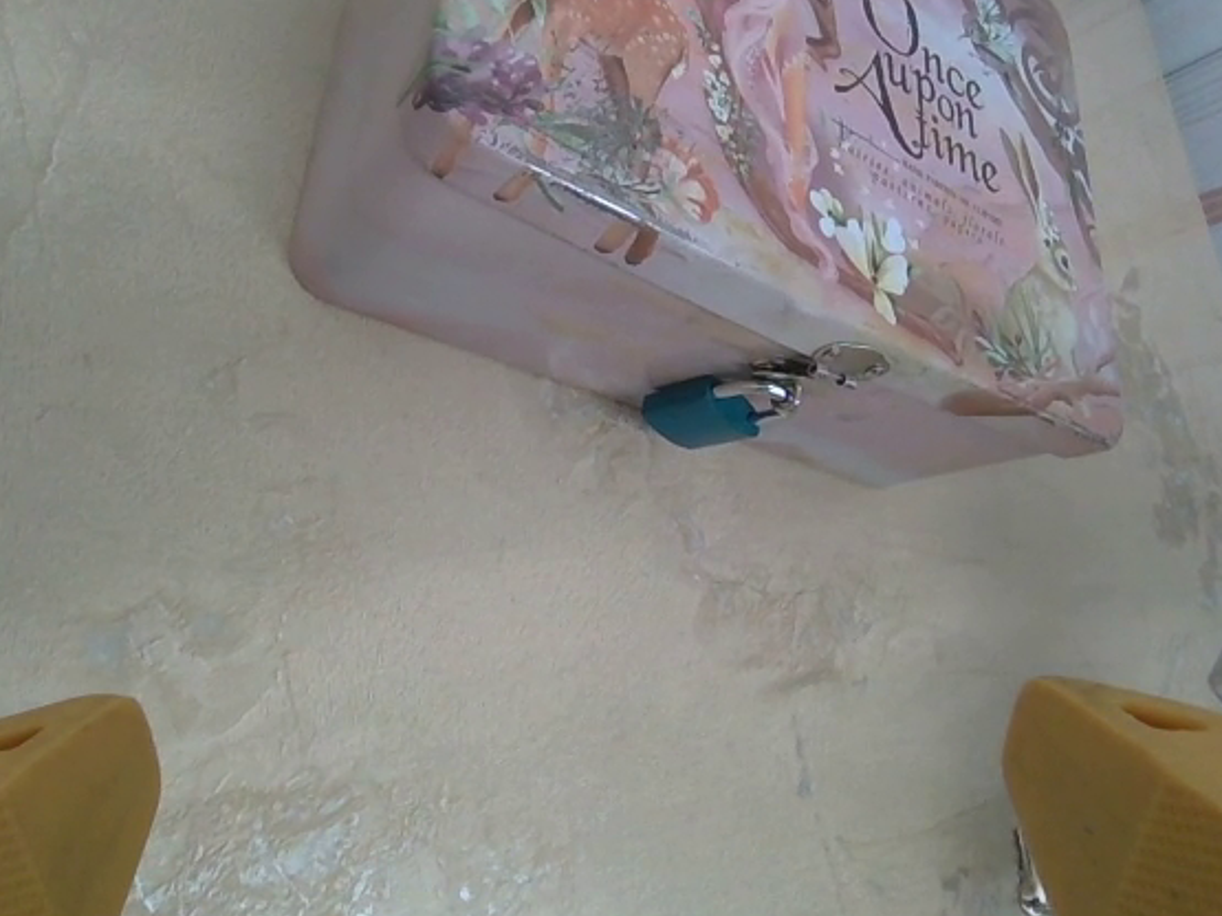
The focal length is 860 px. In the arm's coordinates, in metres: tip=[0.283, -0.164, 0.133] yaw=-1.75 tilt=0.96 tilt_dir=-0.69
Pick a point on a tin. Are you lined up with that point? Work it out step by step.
Tin: pixel (595, 307)
Going straight down, the gripper lands at: (257, 715)
Gap right in the picture ≈ 0.051 m
Gap up in the picture ≈ 0.092 m
Picture right, in the arm's axes = (cos(yaw), sin(yaw)) = (cos(-1.75), sin(-1.75)) = (-0.178, -0.984)
Picture up, in the arm's axes = (-sin(yaw), cos(yaw)) = (0.984, -0.178)
Move = gap right * picture right + gap up * picture up = 0.051 * (-0.178, -0.984) + 0.092 * (0.984, -0.178) = (0.081, -0.067) m
Target = tip + move = (0.283, -0.164) + (0.081, -0.067) = (0.364, -0.231) m
Length of the move = sqrt(0.081^2 + (-0.067)^2) = 0.105 m
Lined up (within 0.02 m)? 0.105 >= 0.02, so no
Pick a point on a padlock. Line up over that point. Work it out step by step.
Padlock: pixel (705, 412)
Going straight down, the gripper lands at: (257, 715)
Gap right in the picture ≈ 0.102 m
Gap up in the picture ≈ 0.081 m
Picture right, in the arm's axes = (cos(yaw), sin(yaw)) = (cos(-1.75), sin(-1.75)) = (-0.178, -0.984)
Picture up, in the arm's axes = (-sin(yaw), cos(yaw)) = (0.984, -0.178)
Move = gap right * picture right + gap up * picture up = 0.102 * (-0.178, -0.984) + 0.081 * (0.984, -0.178) = (0.062, -0.115) m
Target = tip + move = (0.283, -0.164) + (0.062, -0.115) = (0.345, -0.279) m
Length of the move = sqrt(0.062^2 + (-0.115)^2) = 0.131 m
Lined up to begin with (within 0.02 m)? 0.131 >= 0.02, so no
